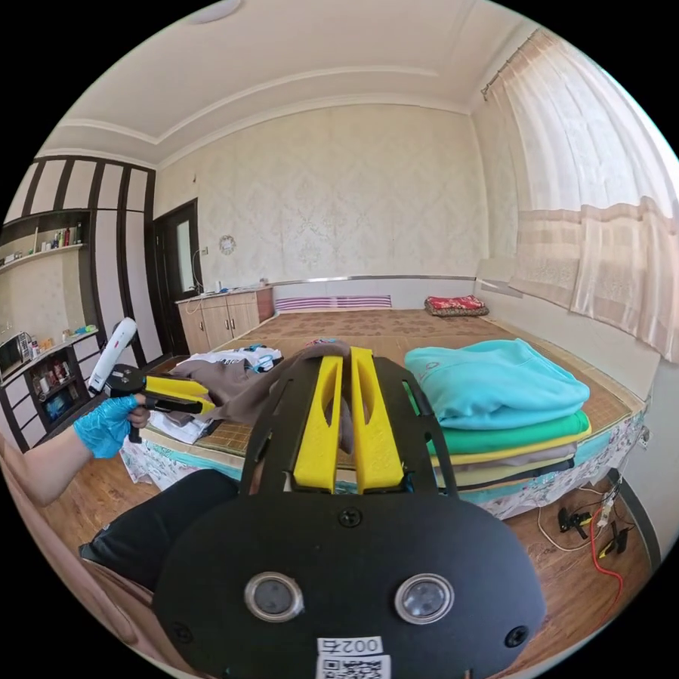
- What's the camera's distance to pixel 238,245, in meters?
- 2.609 m
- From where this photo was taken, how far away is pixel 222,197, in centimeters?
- 242.1 cm
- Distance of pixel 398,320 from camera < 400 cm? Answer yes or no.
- yes
